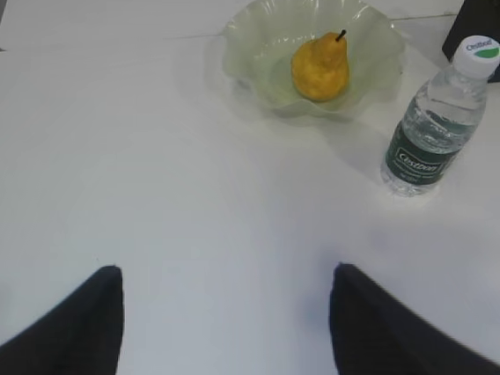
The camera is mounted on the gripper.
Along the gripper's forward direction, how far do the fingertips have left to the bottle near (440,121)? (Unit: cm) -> 26.6 centimeters
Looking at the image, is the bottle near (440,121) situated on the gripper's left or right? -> Right
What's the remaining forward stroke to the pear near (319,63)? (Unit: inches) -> 16.1 inches
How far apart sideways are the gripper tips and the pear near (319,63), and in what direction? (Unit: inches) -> 4.3 inches to the right
